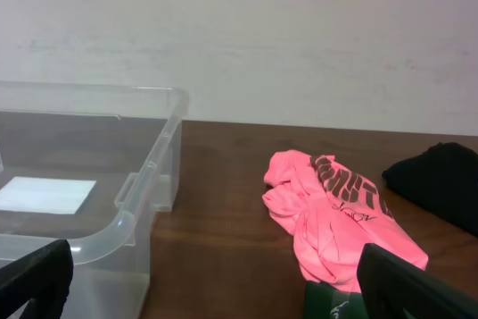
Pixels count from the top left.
Query: From the jaws, how far left or right is the pink garment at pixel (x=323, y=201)? Tell me briefly.
Result: Around 122 mm right.
Query: I need the approach-axis distance from the fingertips to the pink garment. Tell me briefly.
Result: 208 mm in the pointing direction.
Query: How far does the TCP still need to travel forward to reach the level of the container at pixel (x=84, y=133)? Tell me briefly.
Result: About 308 mm.
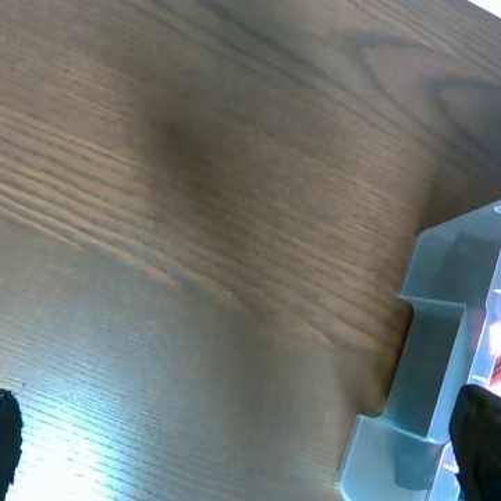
Query: From the jaws, how far left or right is the container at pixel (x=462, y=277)? Tell me briefly.
Result: Around 167 mm right.
Query: I need the approach-axis distance from the fingertips to the container. Tell me briefly.
Result: 204 mm in the pointing direction.
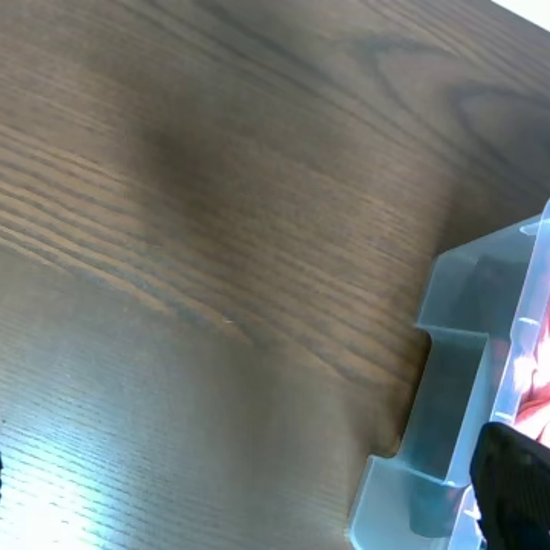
Query: From the jaws, how far left or right is the container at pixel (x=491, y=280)? Tell me briefly.
Result: Around 174 mm right.
Query: I need the approach-axis distance from the fingertips to the container. Tell me briefly.
Result: 218 mm in the pointing direction.
